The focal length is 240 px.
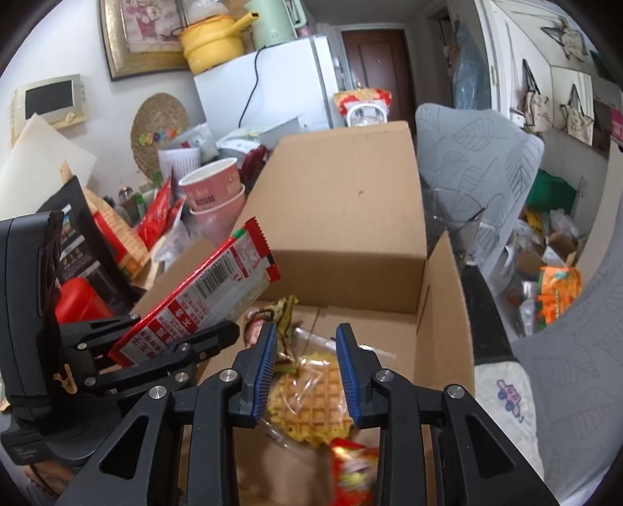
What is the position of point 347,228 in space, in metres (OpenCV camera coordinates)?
(0.042, -0.039, 0.242)

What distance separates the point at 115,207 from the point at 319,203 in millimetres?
501

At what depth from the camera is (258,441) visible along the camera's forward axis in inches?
6.99

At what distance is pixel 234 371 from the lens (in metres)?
0.080

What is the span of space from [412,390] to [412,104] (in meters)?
3.828

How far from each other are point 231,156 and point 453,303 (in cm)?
49.2

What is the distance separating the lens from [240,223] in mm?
298

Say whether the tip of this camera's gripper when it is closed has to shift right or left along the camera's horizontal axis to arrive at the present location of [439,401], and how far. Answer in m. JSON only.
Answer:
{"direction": "right", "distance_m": 0.044}

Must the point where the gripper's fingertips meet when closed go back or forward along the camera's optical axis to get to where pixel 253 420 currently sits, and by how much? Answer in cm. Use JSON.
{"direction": "back", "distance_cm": 6.4}

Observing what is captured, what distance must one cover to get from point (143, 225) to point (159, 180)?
14.8 centimetres

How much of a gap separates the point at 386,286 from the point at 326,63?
2.499 ft

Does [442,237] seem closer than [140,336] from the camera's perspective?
No

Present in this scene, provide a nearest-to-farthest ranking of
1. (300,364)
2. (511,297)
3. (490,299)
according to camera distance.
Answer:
(300,364) < (490,299) < (511,297)

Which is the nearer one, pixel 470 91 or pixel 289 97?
pixel 289 97

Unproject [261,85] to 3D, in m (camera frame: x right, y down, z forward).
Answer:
(-0.154, -0.613, 0.635)

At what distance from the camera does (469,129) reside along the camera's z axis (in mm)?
384

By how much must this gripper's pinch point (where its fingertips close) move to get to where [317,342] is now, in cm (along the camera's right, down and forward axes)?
(1.0, 4.6, 11.9)

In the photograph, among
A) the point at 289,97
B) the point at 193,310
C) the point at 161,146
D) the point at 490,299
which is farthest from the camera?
the point at 289,97

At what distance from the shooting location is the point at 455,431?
4.7 centimetres

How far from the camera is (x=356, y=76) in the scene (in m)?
2.562

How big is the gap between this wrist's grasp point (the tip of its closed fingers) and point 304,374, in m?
0.089

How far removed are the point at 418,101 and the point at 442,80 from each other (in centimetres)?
80.6

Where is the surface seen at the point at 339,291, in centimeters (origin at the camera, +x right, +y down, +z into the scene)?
(3.7, 2.8, 26.5)

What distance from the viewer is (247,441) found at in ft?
0.585

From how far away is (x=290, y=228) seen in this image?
0.266m

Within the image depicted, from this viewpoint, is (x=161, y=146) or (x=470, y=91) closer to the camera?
(x=161, y=146)

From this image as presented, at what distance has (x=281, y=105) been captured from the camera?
0.685 metres
